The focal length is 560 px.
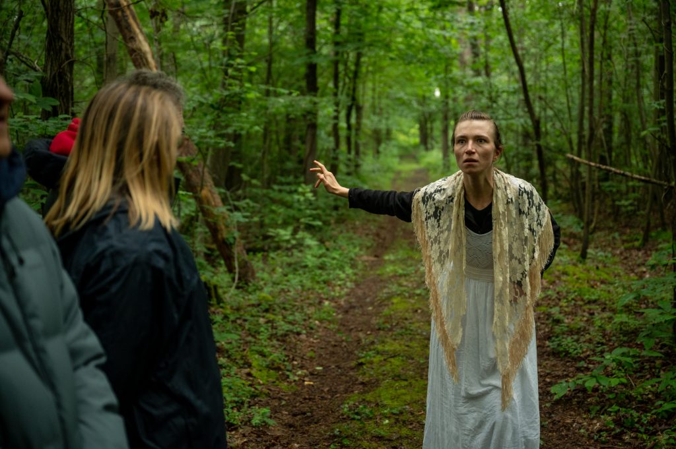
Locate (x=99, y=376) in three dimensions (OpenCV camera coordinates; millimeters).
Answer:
(-665, 423, 1557)

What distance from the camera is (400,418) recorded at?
16.5 feet

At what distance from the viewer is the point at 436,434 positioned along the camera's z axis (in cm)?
357

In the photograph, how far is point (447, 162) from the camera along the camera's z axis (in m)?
21.6

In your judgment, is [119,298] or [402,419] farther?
[402,419]

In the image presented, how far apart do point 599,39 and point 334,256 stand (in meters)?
7.17

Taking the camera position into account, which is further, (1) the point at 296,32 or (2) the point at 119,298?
(1) the point at 296,32

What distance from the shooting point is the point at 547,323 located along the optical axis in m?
7.09

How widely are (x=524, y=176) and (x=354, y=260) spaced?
20.1 feet

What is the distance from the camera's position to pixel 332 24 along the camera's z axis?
14258mm

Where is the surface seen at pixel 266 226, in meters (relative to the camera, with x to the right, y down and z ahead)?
(-1.77, 0.05, 13.85)

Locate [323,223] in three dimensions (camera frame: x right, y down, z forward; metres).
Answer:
(-0.37, -0.02, 14.58)

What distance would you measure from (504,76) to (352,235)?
12.6 m

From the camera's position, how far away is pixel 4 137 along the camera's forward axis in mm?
1439

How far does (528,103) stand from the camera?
941 cm

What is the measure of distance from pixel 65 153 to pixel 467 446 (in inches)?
108

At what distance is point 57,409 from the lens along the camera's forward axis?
56.0 inches

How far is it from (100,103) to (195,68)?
8684 millimetres

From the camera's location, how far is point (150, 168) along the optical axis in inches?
74.1

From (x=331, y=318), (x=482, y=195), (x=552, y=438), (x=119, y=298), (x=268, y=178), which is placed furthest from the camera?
(x=268, y=178)

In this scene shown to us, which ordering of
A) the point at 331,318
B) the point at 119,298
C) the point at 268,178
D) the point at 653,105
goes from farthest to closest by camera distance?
the point at 268,178 → the point at 331,318 → the point at 653,105 → the point at 119,298

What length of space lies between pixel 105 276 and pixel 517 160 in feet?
47.5
